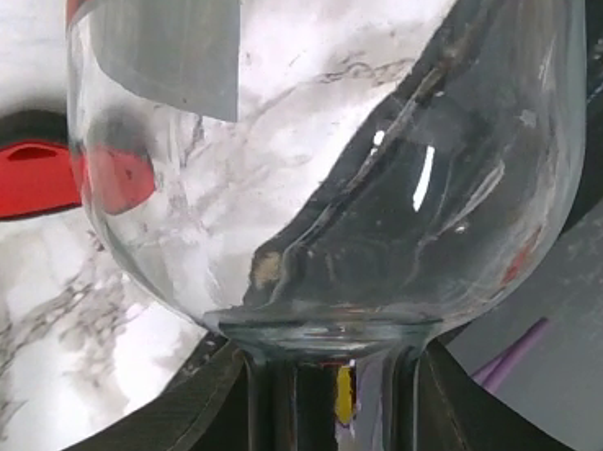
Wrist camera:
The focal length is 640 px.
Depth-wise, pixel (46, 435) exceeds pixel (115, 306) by 0.076 m.
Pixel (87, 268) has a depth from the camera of 0.312 m.
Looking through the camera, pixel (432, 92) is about 0.090 m away.
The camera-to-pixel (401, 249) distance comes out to 0.095 m.
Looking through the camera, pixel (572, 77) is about 0.110 m away.
